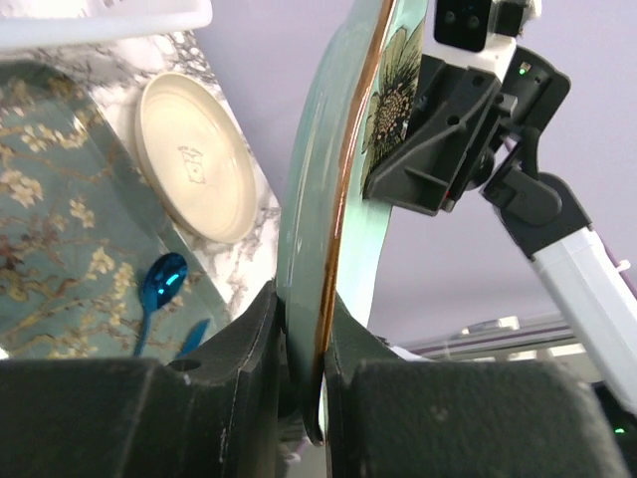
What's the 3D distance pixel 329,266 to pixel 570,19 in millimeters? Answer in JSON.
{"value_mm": 573}
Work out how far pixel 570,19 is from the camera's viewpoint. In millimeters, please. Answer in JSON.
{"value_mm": 482}
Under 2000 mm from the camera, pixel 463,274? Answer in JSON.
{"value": true}
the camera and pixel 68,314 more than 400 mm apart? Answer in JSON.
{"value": false}
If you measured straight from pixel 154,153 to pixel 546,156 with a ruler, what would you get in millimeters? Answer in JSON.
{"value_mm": 537}
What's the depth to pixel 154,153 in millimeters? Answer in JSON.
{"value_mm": 391}
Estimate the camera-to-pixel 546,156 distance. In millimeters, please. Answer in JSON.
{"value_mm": 574}
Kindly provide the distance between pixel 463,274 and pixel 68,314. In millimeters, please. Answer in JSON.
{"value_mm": 622}
